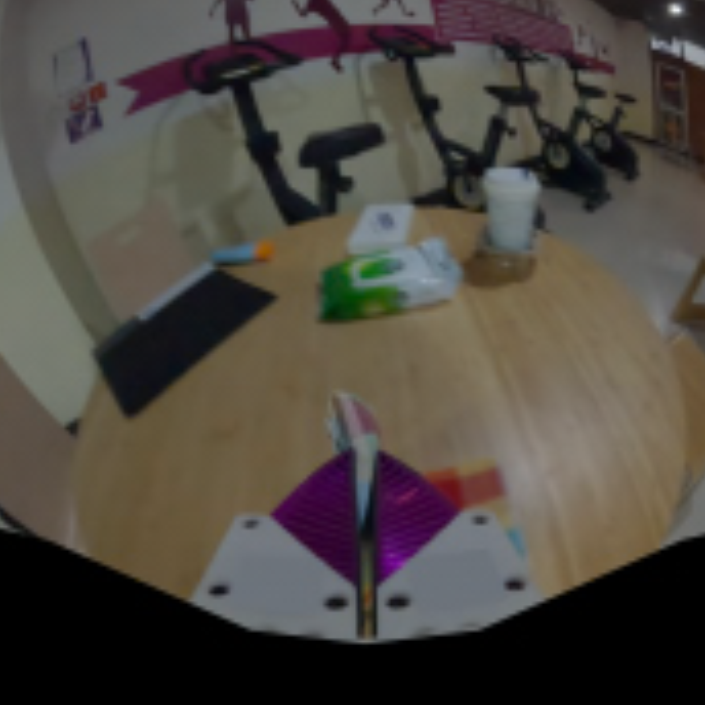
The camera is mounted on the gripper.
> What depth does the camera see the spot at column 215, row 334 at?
55.4 centimeters
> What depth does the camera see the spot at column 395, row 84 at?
193.3 centimeters
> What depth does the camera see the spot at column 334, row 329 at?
51.6 centimeters
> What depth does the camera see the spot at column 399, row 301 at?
50.7 centimeters
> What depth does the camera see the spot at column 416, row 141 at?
227.3 centimeters
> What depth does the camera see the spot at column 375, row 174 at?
228.7 centimeters
